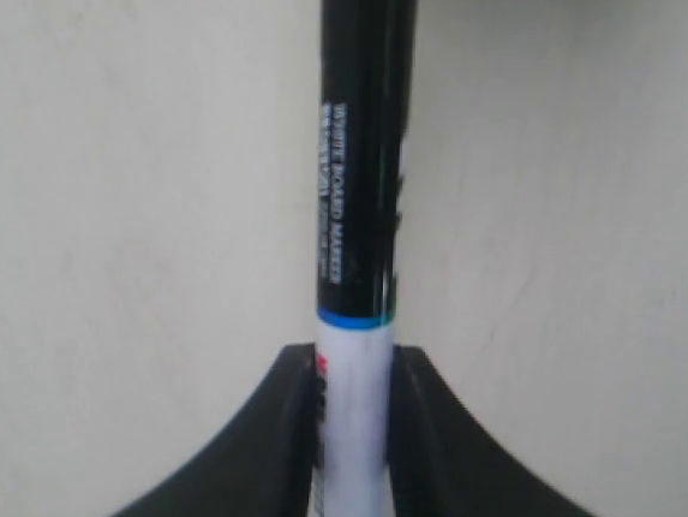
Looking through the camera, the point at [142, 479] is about 19.0 cm away.
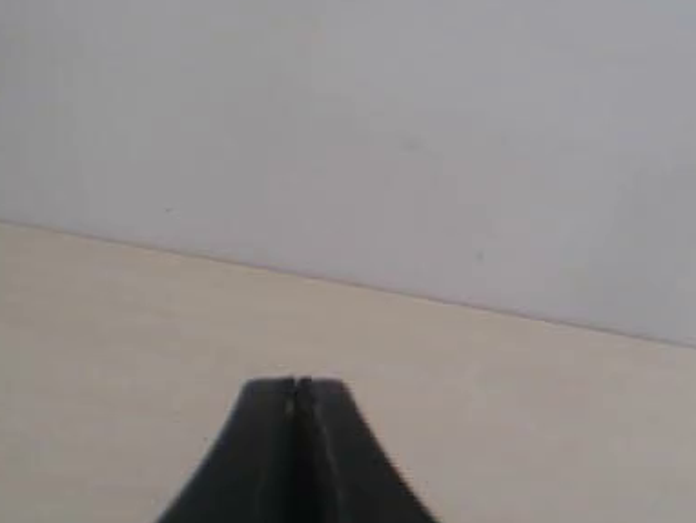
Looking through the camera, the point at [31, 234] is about 66.1 cm away.
